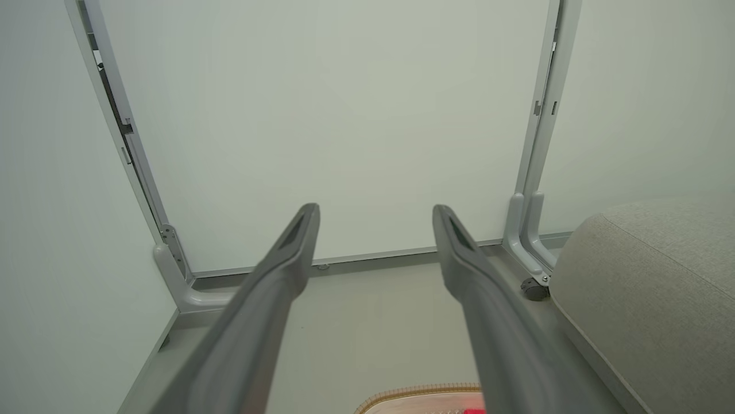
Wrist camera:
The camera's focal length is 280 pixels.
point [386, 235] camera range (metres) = 0.817
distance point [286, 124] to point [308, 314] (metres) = 0.485
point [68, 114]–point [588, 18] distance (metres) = 1.057
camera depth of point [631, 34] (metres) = 0.667
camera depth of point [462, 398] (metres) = 0.421
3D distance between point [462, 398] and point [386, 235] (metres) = 0.453
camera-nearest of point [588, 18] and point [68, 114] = point [68, 114]
